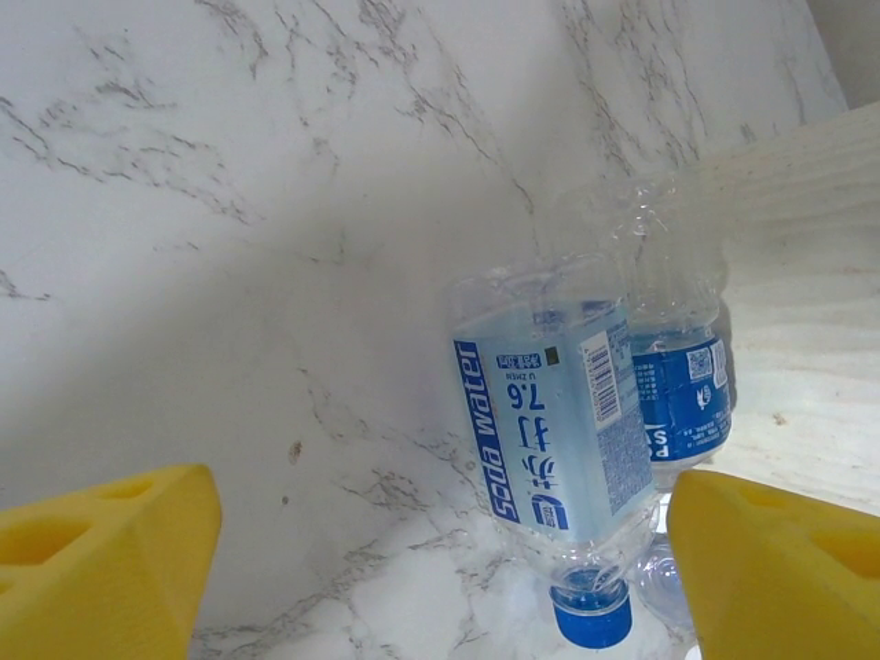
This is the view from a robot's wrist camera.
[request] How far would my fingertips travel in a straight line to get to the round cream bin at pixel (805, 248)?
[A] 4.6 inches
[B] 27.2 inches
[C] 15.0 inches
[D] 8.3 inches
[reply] [D] 8.3 inches
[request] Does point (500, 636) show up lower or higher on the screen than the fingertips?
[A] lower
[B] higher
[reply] [A] lower
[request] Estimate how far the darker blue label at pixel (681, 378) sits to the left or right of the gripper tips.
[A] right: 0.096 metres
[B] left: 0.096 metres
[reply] [A] right: 0.096 metres
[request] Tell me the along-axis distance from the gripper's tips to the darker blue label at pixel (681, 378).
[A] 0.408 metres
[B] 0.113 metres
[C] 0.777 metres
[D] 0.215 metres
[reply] [B] 0.113 metres
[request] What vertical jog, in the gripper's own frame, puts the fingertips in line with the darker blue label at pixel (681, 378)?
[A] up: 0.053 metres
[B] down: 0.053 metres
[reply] [B] down: 0.053 metres
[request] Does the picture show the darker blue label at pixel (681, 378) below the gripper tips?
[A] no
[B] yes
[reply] [A] no
